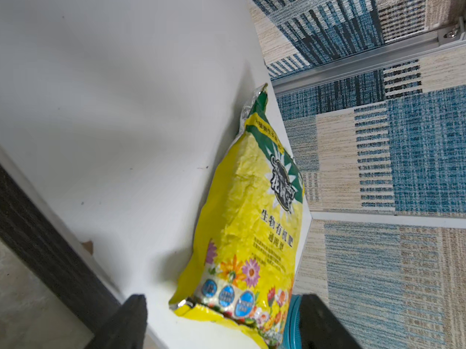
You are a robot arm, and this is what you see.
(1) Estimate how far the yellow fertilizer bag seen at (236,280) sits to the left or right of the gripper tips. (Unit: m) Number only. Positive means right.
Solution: 0.005
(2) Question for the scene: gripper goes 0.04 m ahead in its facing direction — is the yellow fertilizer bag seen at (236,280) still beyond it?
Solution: no
